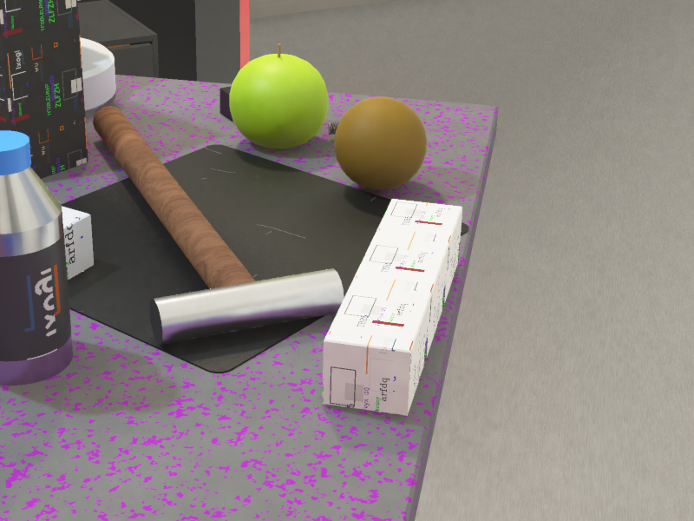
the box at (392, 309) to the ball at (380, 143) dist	231 millimetres
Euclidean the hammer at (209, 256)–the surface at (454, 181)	250 millimetres
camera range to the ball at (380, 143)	922 millimetres
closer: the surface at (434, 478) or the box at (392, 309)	The box at (392, 309)
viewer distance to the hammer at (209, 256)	806 millimetres
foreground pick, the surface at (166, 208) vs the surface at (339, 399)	The surface at (339, 399)
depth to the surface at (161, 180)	905 millimetres
